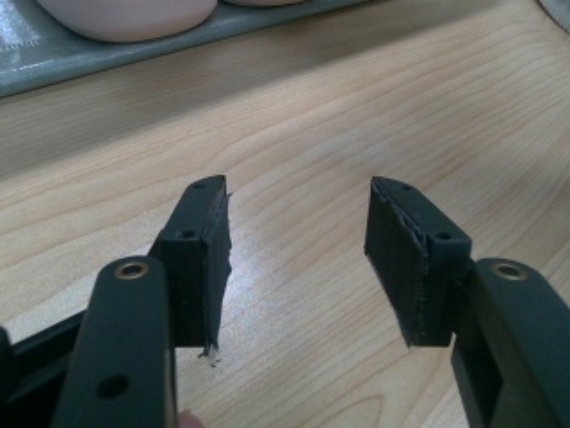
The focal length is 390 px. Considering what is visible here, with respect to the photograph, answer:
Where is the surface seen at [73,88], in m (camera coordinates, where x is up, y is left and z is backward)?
(0.061, 0.103, -0.185)

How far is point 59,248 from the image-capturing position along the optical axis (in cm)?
14.5

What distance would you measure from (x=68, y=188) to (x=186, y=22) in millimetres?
108

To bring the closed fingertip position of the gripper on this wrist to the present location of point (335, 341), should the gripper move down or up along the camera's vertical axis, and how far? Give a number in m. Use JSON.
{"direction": "down", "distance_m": 0.048}

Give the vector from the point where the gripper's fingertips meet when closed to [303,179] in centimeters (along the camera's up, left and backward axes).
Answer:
(1.9, -0.2, -8.0)

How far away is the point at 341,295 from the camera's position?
6.46 inches

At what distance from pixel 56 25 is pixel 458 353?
9.11 inches

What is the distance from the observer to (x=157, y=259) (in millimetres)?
79

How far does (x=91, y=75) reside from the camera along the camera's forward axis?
0.19 metres

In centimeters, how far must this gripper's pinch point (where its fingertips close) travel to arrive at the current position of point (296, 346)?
6.1

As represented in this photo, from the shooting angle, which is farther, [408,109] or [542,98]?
[542,98]

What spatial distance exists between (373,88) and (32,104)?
187 millimetres

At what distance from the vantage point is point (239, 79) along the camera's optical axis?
217 millimetres

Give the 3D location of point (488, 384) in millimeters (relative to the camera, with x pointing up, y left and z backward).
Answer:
(-29, -35, -67)

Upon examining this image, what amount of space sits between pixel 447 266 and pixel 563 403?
0.110ft

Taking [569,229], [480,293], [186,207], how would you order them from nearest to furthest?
[480,293] → [186,207] → [569,229]

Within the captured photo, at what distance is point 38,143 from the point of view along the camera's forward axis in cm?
16.5

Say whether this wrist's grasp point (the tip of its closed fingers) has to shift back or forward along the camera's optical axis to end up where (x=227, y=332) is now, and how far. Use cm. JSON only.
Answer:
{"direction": "forward", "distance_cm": 3.3}

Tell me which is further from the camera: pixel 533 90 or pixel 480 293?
pixel 533 90

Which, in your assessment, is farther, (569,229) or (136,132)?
(569,229)

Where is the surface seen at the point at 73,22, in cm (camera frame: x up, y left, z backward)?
(9.3, 10.3, -18.4)

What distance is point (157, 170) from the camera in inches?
6.82

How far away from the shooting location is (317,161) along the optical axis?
0.20m

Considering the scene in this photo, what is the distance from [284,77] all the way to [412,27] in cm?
13.3

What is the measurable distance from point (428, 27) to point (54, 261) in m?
0.30

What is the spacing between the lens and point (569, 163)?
0.25 meters

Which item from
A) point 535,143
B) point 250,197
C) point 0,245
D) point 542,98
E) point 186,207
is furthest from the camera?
point 542,98
